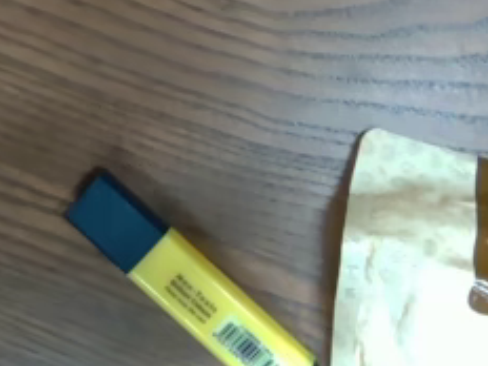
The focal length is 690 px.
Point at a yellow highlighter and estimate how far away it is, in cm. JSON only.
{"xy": [137, 240], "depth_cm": 25.2}
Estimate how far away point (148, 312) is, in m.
0.27
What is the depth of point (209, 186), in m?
0.26
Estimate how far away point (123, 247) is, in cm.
25.3
